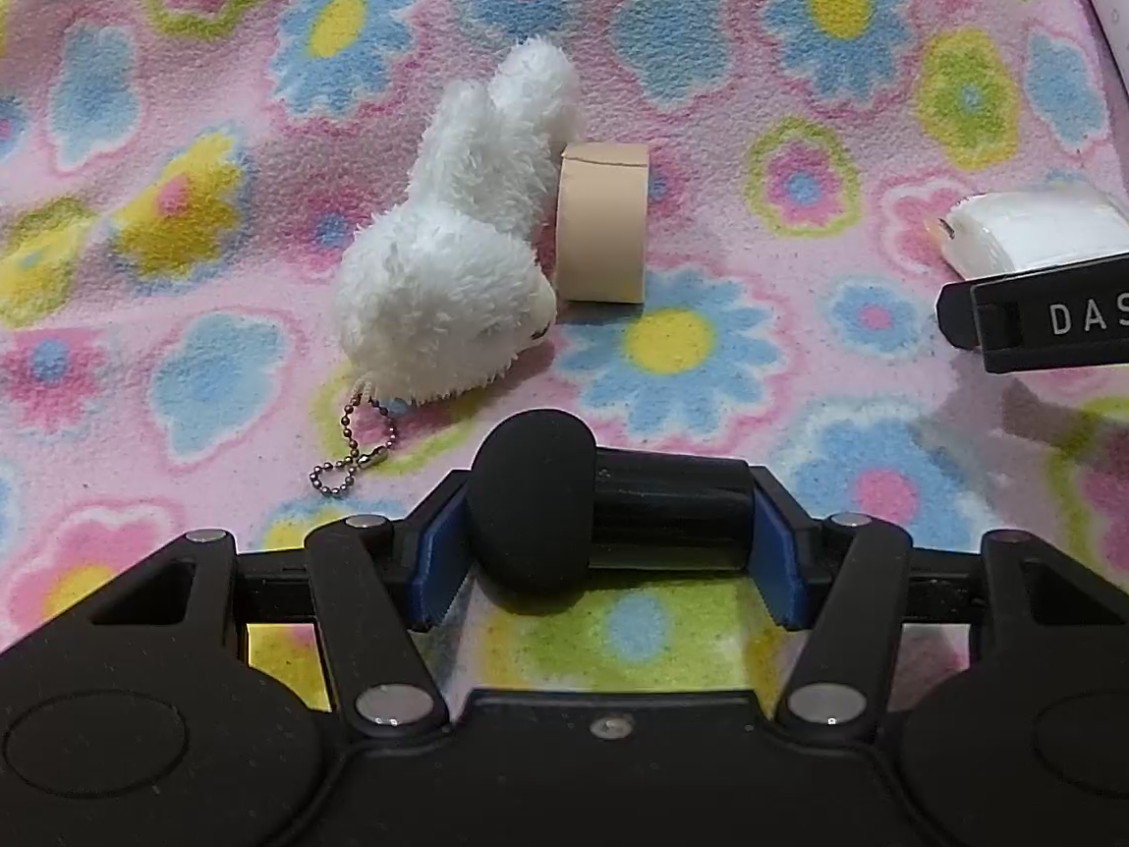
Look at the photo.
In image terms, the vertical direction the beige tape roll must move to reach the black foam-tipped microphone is down.
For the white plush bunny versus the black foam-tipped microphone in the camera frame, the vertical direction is up.
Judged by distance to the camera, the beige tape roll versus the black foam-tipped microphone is farther.
